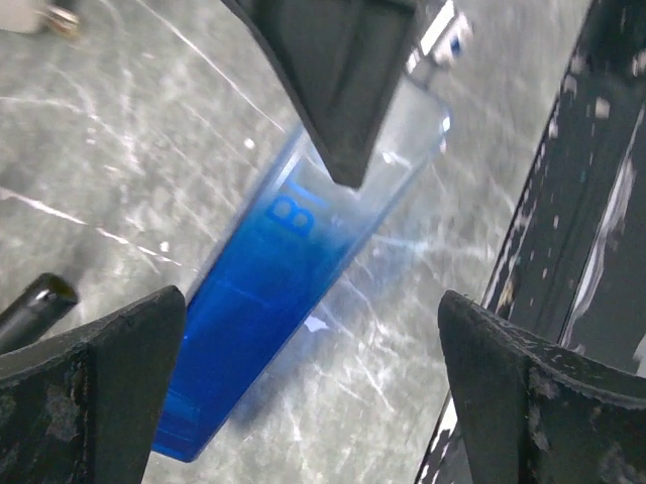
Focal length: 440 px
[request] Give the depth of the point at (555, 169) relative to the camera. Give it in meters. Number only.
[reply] 0.340
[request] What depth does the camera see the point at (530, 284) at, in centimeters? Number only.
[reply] 32.9
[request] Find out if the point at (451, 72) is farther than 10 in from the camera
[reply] yes
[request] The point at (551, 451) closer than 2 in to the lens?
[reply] no
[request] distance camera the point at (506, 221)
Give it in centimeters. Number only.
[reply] 33.9
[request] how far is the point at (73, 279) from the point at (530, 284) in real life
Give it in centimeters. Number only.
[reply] 37.3
